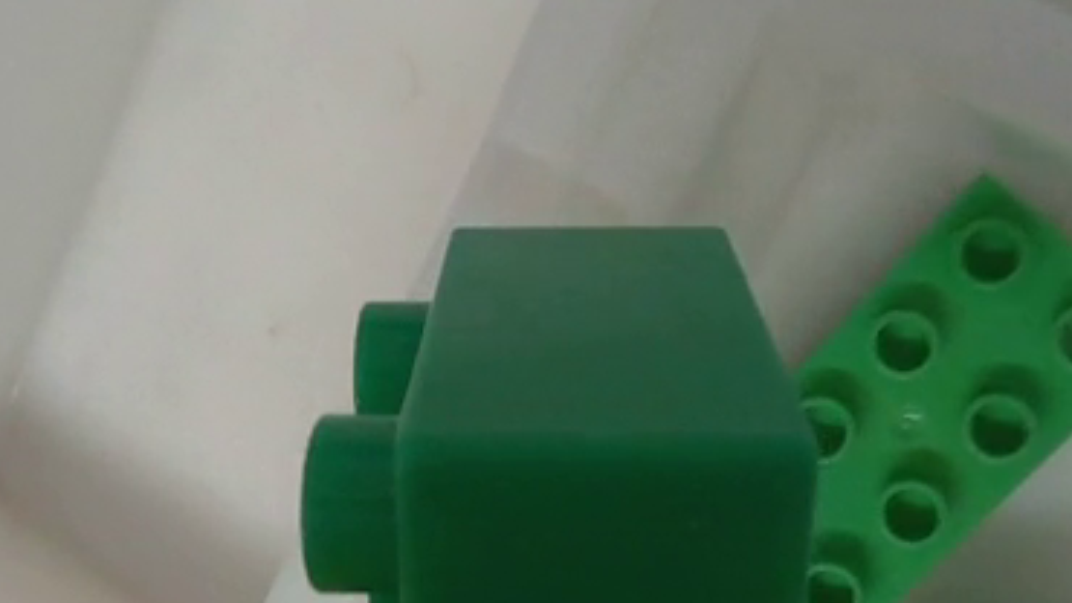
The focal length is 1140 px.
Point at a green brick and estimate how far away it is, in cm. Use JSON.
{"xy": [998, 337], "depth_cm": 14.8}
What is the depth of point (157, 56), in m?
0.216
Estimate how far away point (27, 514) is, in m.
0.232
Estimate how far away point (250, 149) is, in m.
0.211
